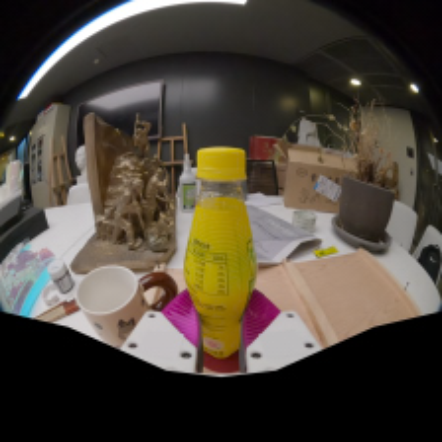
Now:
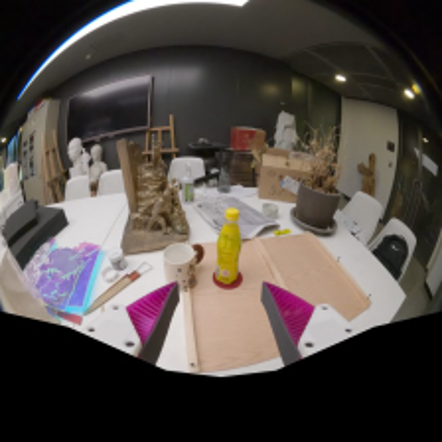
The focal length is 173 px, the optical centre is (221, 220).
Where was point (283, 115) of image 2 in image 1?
[304, 123]
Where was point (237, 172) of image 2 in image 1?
[258, 186]
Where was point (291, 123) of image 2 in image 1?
[313, 131]
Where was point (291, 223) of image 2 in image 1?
[334, 239]
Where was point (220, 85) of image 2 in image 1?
[235, 93]
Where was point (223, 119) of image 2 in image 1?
[241, 129]
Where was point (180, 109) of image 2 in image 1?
[194, 118]
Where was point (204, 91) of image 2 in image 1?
[218, 99]
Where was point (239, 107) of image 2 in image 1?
[257, 116]
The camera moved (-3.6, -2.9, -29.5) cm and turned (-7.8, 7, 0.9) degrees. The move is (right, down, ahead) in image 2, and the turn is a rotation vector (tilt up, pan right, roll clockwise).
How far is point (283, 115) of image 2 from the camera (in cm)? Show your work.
In image 1: (304, 123)
Lens distortion: too large to triangulate
Depth ≈ 200.9 cm
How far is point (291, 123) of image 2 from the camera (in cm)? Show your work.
In image 1: (313, 131)
Lens distortion: too large to triangulate
Depth ≈ 203.9 cm
